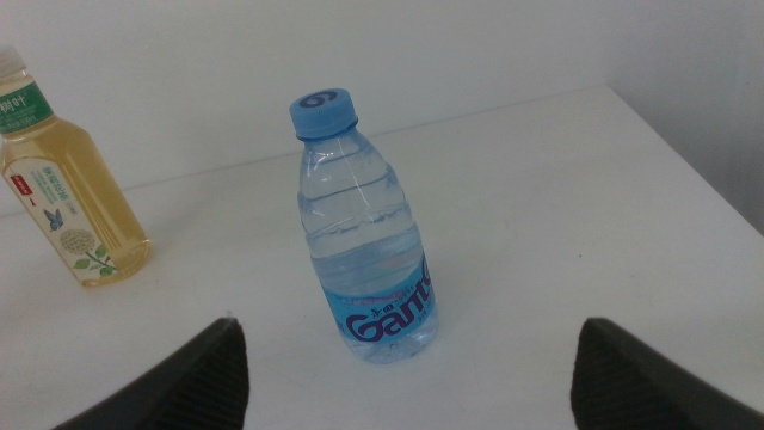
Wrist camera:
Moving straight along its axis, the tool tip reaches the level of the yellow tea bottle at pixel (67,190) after 31.2 cm.
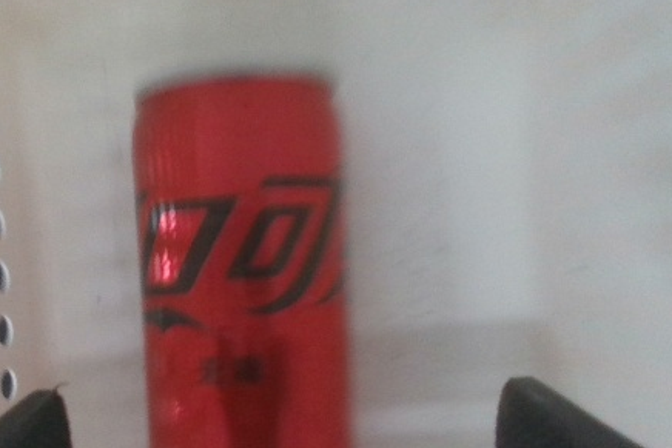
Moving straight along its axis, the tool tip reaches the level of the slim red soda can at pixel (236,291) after 5.7 cm.
